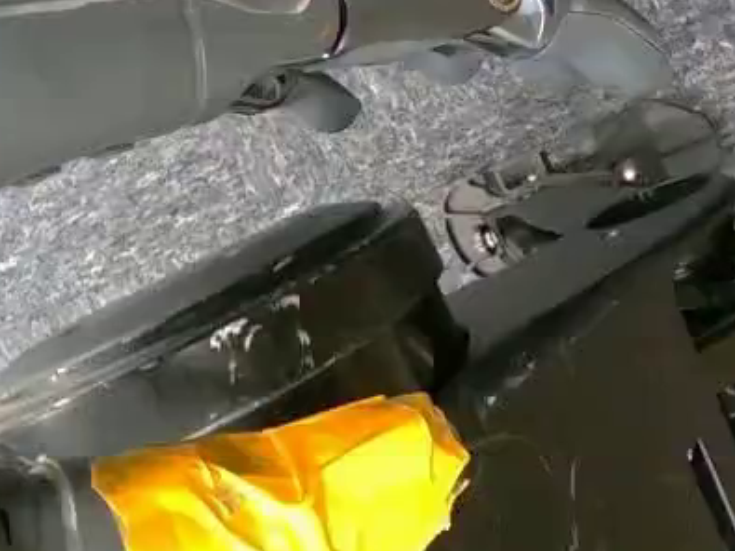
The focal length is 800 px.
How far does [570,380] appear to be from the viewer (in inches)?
6.88

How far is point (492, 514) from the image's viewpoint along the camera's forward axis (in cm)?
15.7

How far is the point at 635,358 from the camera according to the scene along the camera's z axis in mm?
189

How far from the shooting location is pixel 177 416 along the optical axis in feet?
0.46

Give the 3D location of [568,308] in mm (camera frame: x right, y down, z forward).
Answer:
(47, 8, 183)

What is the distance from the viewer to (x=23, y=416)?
0.15 m

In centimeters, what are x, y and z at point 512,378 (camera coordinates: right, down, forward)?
(3.1, 2.2, 16.6)

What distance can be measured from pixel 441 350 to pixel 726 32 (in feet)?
1.54

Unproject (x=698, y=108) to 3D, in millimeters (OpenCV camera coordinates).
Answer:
(241, -122, 556)

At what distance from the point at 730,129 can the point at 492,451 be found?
481mm

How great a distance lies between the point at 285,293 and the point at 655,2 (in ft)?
1.63

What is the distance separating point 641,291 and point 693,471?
49 millimetres

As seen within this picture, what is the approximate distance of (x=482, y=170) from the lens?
644 mm

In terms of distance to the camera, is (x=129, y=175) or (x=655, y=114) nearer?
(x=655, y=114)

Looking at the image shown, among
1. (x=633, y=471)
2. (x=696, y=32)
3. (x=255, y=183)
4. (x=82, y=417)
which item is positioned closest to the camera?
(x=82, y=417)

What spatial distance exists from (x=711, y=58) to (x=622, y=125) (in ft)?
0.26

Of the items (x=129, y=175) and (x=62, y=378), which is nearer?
(x=62, y=378)

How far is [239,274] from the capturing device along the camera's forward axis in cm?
15.2

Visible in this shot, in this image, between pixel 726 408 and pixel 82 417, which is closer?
pixel 82 417

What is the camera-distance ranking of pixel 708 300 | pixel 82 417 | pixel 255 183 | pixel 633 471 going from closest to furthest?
pixel 82 417
pixel 633 471
pixel 708 300
pixel 255 183

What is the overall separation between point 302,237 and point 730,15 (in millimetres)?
482

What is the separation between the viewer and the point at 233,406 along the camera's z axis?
14.1 cm

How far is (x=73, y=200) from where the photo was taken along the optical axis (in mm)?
853
